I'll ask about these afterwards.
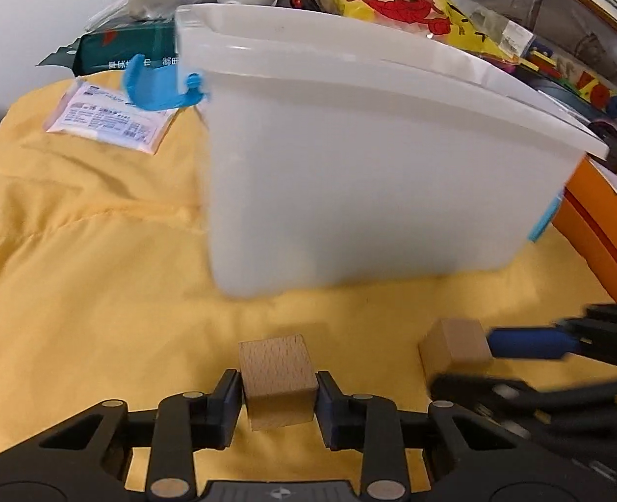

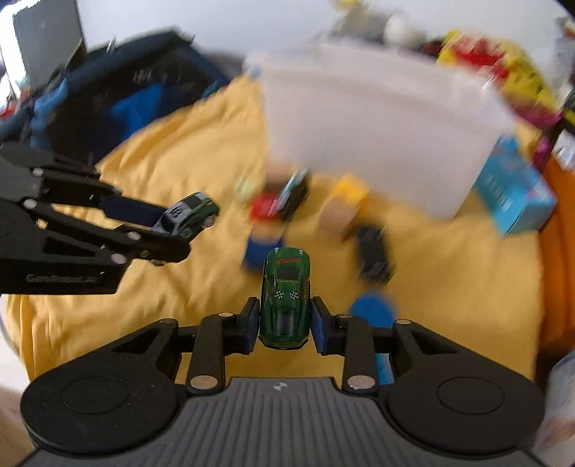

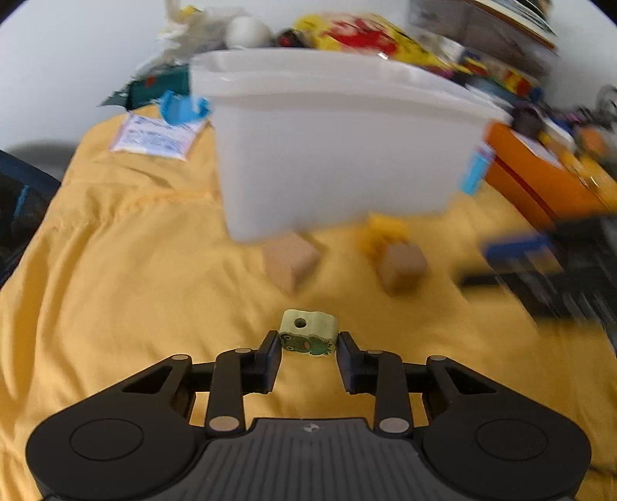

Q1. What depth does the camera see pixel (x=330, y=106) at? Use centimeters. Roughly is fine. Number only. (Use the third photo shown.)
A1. 16

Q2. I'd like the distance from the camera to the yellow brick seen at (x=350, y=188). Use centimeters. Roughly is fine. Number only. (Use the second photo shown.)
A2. 26

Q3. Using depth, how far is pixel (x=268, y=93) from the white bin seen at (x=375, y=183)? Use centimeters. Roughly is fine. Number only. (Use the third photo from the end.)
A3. 7

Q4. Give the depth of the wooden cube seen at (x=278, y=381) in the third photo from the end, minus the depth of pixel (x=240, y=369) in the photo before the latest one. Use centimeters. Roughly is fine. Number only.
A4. -5

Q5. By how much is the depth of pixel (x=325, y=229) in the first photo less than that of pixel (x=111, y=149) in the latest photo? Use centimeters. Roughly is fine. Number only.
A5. 10

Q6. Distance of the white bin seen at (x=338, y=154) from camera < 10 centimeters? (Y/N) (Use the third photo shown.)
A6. N

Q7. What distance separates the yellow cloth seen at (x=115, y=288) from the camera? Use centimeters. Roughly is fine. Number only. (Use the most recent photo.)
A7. 18

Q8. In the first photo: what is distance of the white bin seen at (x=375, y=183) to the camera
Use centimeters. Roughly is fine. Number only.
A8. 17

